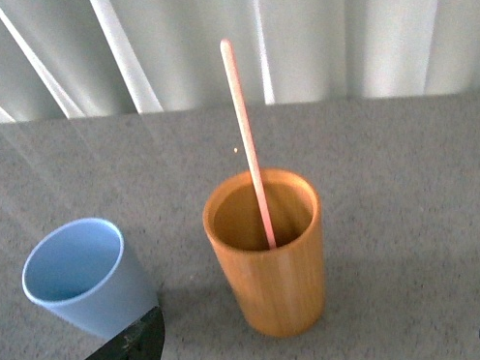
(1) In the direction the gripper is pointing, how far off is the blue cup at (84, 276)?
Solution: 19.5 centimetres.
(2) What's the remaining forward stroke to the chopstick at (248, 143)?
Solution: 18.2 centimetres.
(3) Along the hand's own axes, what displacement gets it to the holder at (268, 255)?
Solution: 1.7 centimetres left, 6.2 centimetres down, 12.2 centimetres forward.
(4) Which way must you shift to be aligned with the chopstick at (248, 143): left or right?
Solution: Left.
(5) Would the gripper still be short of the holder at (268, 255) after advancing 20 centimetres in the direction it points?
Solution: No.
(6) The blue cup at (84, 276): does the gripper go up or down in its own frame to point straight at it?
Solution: Down.
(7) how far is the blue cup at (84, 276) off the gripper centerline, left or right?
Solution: 18.3 centimetres left.
